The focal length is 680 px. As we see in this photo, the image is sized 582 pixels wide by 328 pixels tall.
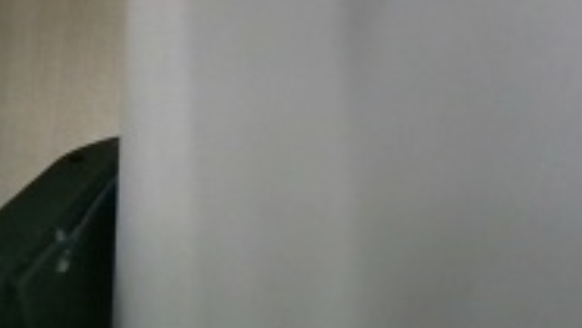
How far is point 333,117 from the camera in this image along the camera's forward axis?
0.176 feet

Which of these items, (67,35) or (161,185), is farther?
(67,35)

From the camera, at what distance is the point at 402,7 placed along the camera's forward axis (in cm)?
5.1

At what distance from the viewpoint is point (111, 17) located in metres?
0.154

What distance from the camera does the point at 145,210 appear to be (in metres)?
0.066

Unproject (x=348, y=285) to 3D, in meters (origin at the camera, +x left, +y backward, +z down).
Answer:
(-0.005, -0.056, 0.010)

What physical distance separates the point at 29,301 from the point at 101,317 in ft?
0.046

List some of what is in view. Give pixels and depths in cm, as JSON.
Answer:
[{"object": "white paper cup", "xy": [474, 126], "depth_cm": 5.1}]

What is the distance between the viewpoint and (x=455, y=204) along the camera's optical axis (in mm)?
53

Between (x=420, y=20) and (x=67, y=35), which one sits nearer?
(x=420, y=20)

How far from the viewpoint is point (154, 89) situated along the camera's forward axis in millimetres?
62

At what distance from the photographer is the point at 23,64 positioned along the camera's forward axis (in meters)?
0.154

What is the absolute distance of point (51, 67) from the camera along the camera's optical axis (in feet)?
0.505

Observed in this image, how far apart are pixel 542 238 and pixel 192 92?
0.103ft

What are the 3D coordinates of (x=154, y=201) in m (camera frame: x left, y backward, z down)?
(0.012, -0.064, 0.003)

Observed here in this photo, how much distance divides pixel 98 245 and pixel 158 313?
0.015 m

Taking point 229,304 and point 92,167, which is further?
point 92,167

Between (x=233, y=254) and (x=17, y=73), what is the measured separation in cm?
11.3
